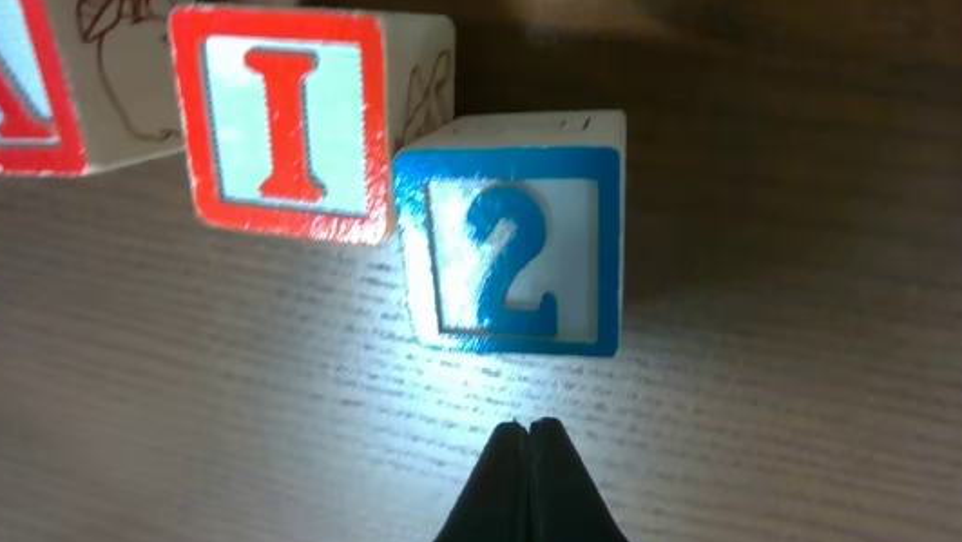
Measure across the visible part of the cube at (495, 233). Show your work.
Physical size ≈ 2.9 cm
Opposite edges: (401, 233), (622, 233)
Size in pixels = 622 - 401 = 221 px
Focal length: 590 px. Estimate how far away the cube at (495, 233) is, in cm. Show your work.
Distance from the camera = focal length · physical size / size in pixels = 590 · 2.9 / 221 = 7.7 cm
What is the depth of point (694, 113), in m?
0.096
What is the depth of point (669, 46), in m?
0.093
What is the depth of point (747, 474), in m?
0.118
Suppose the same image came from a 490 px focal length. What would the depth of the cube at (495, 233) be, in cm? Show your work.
Distance from the camera = focal length · physical size / size in pixels = 490 · 2.9 / 221 = 6.4 cm
